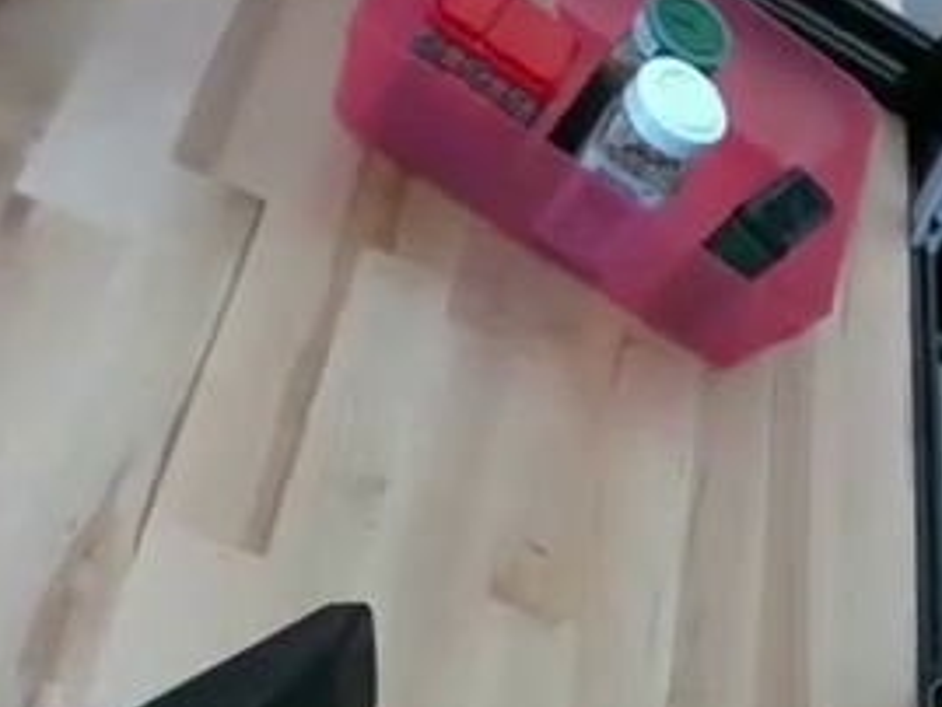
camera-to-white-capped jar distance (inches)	19
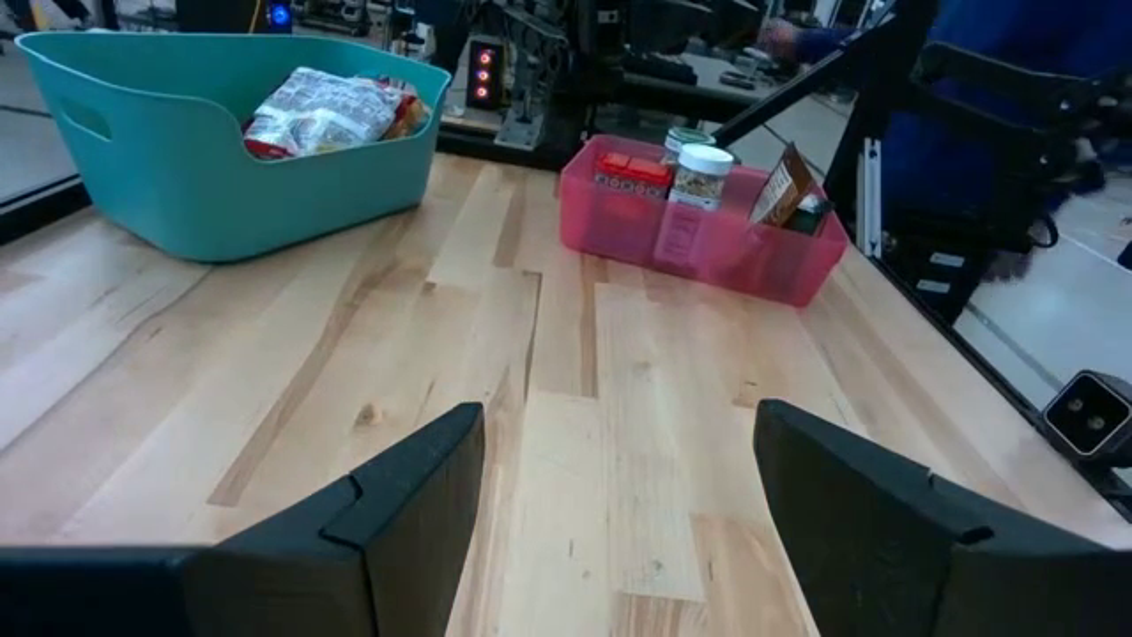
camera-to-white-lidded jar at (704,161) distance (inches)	18
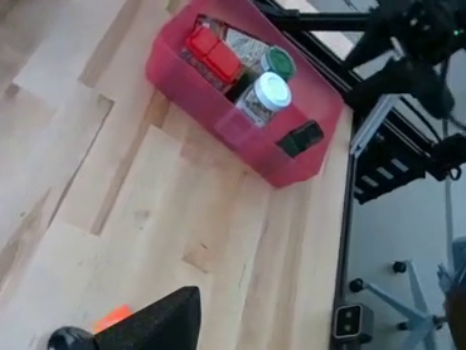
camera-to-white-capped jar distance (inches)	18
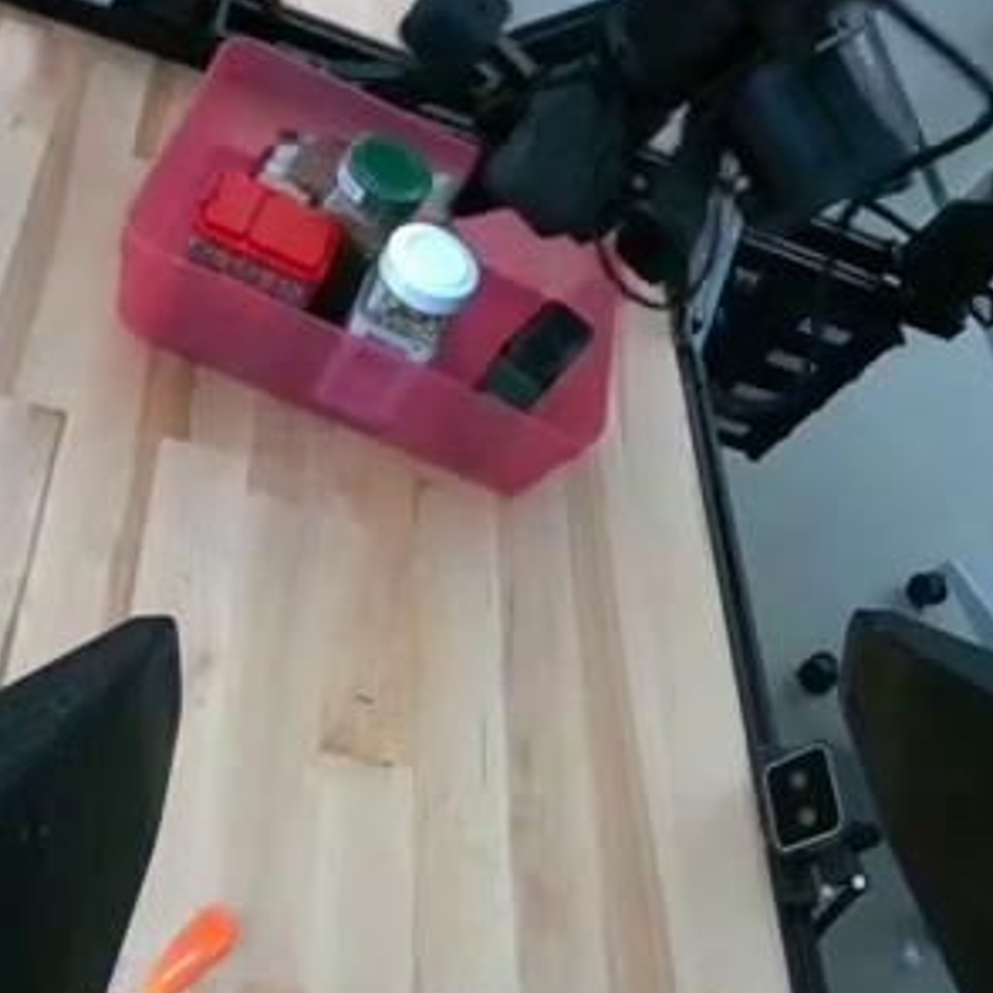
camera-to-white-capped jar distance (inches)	19
